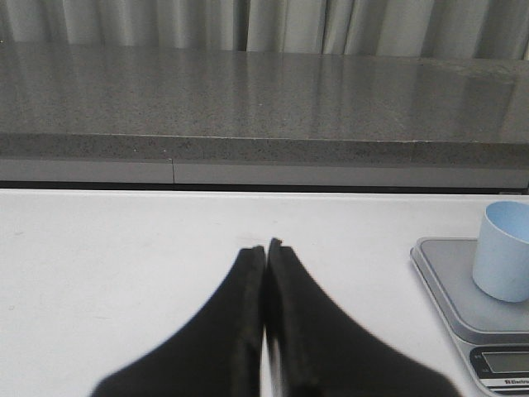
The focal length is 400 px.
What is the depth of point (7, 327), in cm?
41.1
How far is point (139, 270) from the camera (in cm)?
49.2
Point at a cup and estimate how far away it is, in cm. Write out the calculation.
Position in the image: (500, 270)
Opposite edges: (500, 202), (500, 299)
Size in pixels = 299 − 202 = 97 px
Physical size ≈ 10.0 cm
Depth = focal length × physical size / size in pixels = 400 × 10.0 / 97 = 41.2 cm
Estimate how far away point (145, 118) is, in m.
0.665
